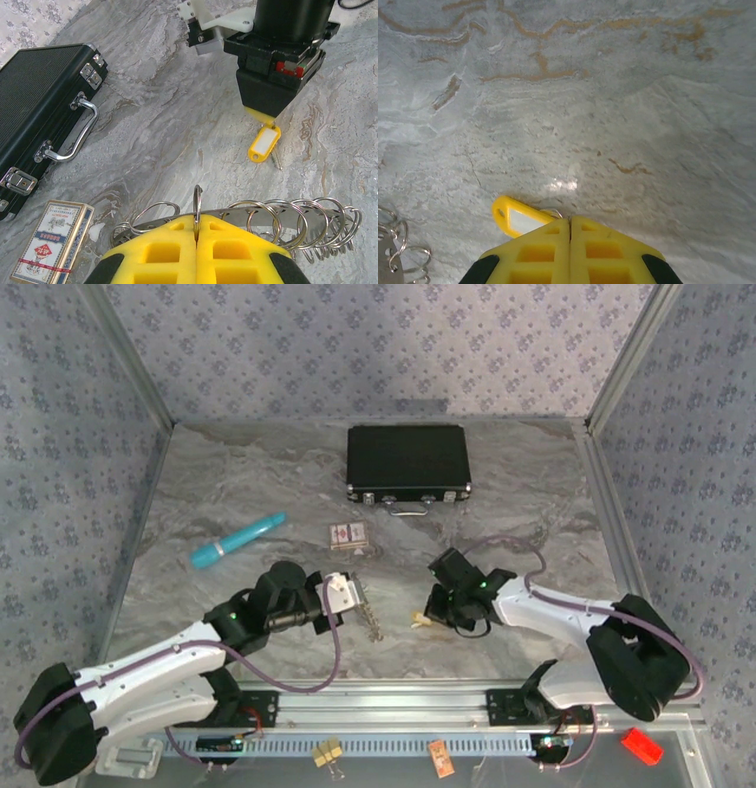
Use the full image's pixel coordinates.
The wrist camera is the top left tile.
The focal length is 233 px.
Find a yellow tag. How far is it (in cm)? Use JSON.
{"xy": [264, 144], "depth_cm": 24.7}
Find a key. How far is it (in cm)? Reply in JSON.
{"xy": [276, 159], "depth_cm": 24.7}
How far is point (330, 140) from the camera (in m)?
0.240
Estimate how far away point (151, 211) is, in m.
0.258
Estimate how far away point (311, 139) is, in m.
0.248
